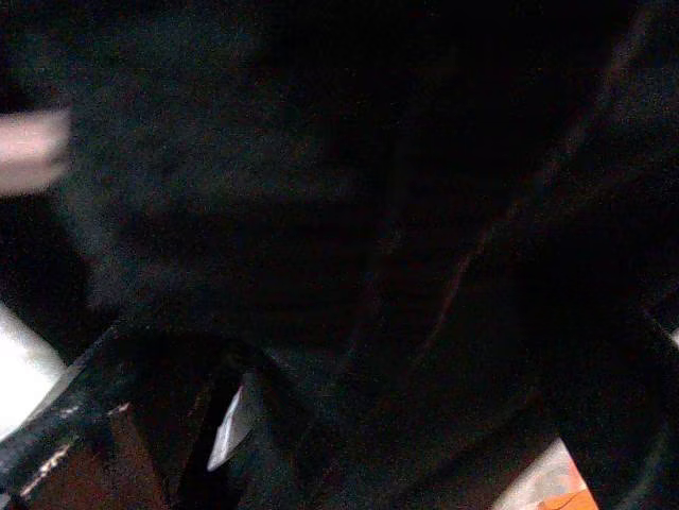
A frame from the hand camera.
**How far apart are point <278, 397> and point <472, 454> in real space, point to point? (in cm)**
Approximately 5.1cm

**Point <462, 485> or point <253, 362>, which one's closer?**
Point <253, 362>

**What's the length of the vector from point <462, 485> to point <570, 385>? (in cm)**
Approximately 4.8cm

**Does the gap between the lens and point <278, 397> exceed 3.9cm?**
Yes

